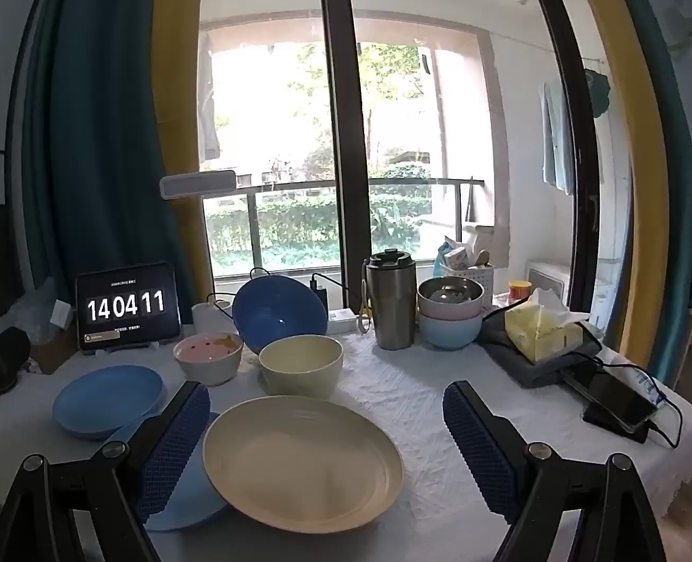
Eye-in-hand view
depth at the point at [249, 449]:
30 centimetres
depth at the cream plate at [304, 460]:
30 centimetres
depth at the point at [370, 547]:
20 centimetres
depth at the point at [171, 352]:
57 centimetres
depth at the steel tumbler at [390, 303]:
55 centimetres
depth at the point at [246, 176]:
208 centimetres
